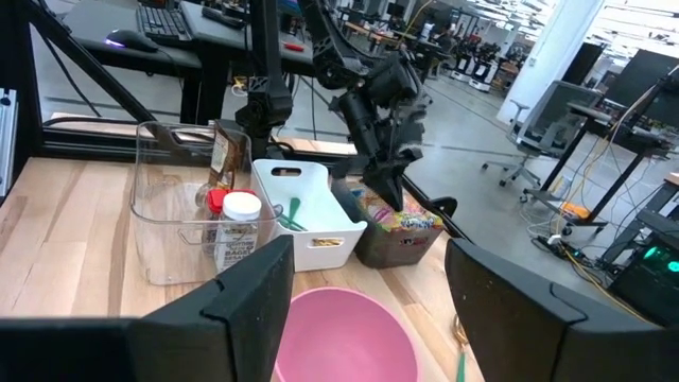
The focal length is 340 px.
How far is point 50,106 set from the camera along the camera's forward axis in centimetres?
231.7

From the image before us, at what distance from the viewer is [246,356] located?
6.7cm

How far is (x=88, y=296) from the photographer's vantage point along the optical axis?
1.229 ft

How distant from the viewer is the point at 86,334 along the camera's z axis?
3.5 cm

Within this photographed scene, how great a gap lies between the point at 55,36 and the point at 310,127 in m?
2.959

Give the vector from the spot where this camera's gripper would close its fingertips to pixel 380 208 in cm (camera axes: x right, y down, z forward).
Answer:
(5.4, 0.6, 44.7)

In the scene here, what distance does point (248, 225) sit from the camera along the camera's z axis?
0.410 metres

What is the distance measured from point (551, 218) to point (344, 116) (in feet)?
10.880

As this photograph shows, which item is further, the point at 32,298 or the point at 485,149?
the point at 485,149

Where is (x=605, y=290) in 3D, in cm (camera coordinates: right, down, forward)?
(191.2, 69.6, 246.6)

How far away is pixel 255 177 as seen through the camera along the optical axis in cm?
52.6

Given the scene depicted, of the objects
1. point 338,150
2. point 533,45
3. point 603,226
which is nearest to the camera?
point 338,150

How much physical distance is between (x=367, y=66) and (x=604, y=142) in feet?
11.175

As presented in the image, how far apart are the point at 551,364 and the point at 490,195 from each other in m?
3.527

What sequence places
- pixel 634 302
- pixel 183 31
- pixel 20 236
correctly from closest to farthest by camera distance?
pixel 20 236 → pixel 183 31 → pixel 634 302

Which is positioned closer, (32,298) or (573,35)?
(32,298)

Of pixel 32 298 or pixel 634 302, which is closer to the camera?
pixel 32 298

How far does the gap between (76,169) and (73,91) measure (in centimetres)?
268.7

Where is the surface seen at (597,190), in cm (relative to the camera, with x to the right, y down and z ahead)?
(241.0, -2.8, 320.1)

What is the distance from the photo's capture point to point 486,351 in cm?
8.3

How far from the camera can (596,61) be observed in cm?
429.0

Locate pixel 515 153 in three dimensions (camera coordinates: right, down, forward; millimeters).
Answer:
(2312, -530, 4542)

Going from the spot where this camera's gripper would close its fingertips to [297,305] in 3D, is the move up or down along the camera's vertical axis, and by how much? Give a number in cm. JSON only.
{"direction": "down", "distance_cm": 9.7}

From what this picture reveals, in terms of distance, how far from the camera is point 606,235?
3204 mm

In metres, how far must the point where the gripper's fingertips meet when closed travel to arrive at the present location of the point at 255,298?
0.048

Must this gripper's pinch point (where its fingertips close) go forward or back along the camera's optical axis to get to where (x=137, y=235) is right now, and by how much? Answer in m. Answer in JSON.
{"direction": "forward", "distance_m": 0.262}

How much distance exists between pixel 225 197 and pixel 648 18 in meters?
5.526
